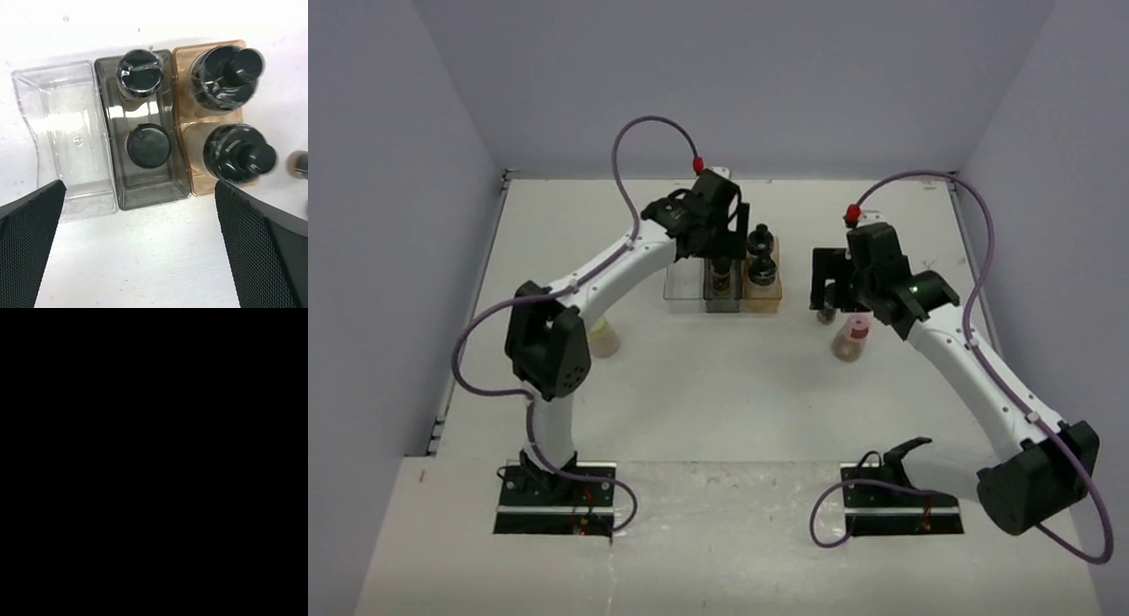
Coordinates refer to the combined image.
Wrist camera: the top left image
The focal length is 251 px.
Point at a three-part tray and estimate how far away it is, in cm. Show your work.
Position in the image: (63, 131)
Endpoints: (35, 146), (241, 116)
Size in the image = sqrt((241 - 35)**2 + (146 - 116)**2) = 208 px
Real size ~ 25.6 cm
Depth = focal length * real size / size in the image = 251 * 25.6 / 208 = 30.9 cm
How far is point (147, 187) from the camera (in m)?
0.326
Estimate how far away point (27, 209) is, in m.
0.104
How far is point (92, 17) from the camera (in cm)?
30.4
